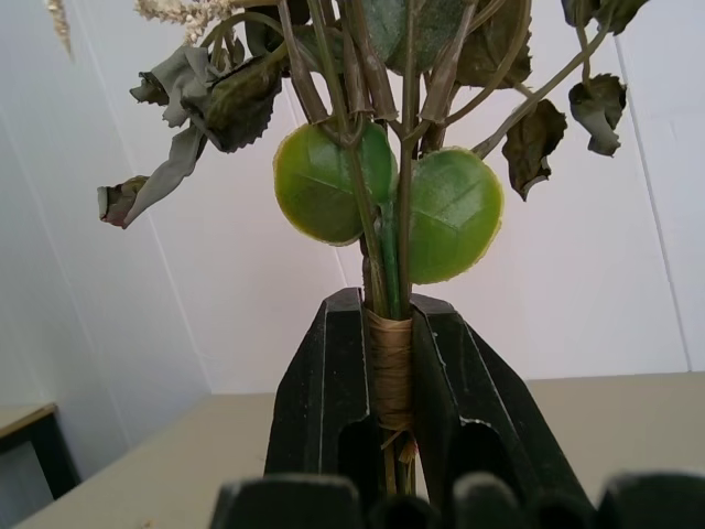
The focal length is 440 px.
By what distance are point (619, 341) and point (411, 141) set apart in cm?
51.3

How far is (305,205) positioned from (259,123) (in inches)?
1.29

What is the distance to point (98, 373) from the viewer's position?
96.3cm

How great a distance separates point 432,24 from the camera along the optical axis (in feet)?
0.271

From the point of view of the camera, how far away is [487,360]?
2.74 inches

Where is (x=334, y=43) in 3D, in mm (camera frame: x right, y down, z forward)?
(-2, -43, 85)

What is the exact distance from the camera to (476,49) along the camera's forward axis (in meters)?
0.091

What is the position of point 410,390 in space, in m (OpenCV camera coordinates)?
(0.012, 0.024, 0.083)

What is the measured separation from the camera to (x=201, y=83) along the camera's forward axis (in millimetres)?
99

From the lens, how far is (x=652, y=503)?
4.4cm

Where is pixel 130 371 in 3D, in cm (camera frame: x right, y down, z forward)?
(-46.1, 23.2, 91.9)

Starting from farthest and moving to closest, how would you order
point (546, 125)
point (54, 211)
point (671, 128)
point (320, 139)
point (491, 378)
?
point (54, 211), point (671, 128), point (546, 125), point (320, 139), point (491, 378)

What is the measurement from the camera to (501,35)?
91mm

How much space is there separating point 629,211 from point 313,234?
48.1 cm

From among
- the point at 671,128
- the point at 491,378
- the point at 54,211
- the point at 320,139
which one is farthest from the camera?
the point at 54,211

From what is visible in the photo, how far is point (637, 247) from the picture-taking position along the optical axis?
461mm

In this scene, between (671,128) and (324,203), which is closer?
(324,203)

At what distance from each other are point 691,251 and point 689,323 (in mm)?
78

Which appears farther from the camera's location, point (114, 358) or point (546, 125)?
point (114, 358)

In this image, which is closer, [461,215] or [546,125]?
[461,215]

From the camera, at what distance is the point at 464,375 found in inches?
2.60

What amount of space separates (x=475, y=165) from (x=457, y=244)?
1.6 cm
